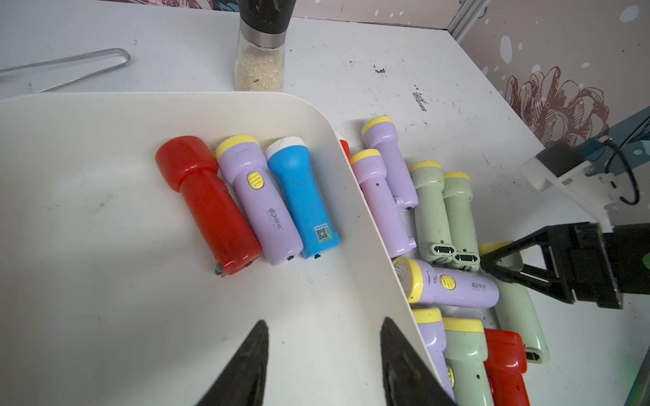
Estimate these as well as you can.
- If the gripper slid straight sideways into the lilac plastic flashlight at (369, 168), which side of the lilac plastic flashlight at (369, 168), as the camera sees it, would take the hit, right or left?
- Left.
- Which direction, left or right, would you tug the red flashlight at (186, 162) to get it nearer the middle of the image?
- Right.
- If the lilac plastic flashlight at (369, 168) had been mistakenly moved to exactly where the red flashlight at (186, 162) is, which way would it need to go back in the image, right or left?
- Right.
